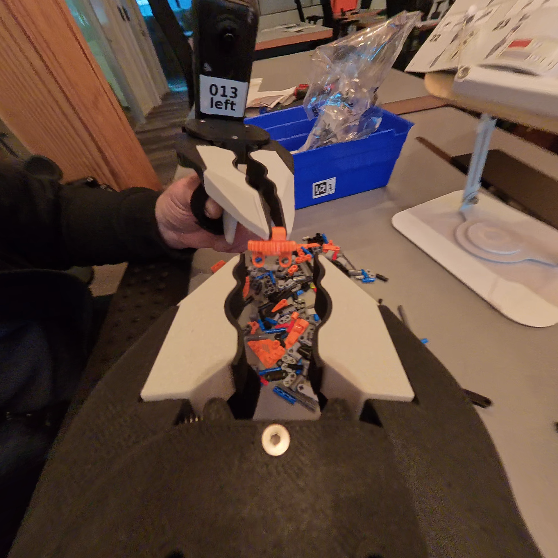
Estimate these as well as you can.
line length the booklet at (498, 45) to the blue bin at (347, 160): 184 mm
the spot at (343, 160) distance from the spot at (270, 3): 7187 mm
depth of the booklet at (498, 45): 217 mm
distance from camera to the spot at (27, 471): 203 mm
the blue bin at (347, 160) range from camera: 373 mm
